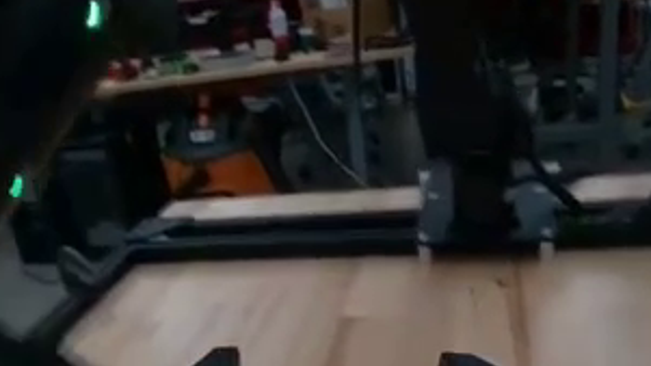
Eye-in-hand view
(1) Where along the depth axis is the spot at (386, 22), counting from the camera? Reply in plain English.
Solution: That's 3.06 m.
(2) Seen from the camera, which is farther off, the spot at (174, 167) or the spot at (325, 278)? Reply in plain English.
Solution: That's the spot at (174, 167).
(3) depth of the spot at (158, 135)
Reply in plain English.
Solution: It's 3.16 m away.
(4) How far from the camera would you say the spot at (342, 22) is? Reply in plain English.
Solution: The spot at (342, 22) sits about 3.07 m away.
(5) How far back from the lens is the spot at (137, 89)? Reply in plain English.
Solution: I'd say 2.94 m.
